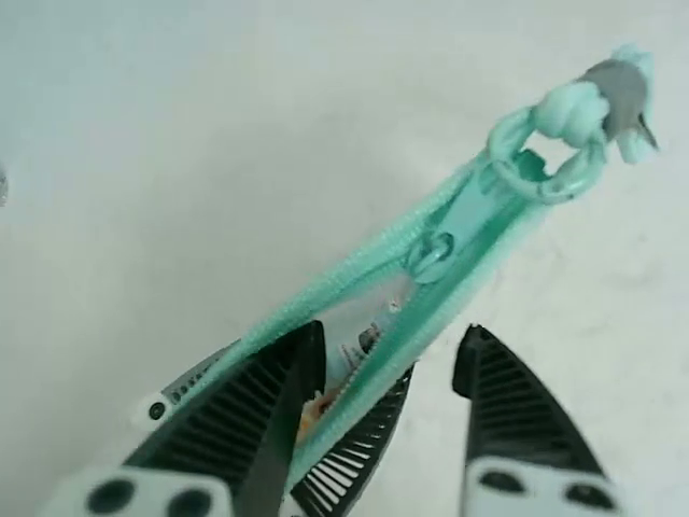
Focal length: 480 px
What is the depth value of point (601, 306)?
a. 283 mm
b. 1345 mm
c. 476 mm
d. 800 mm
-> a
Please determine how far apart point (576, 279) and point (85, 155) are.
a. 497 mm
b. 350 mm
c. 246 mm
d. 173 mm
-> b
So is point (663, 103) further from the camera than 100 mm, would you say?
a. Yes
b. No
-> a
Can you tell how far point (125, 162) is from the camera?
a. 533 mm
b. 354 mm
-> b
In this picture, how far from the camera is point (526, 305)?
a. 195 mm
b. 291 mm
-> b
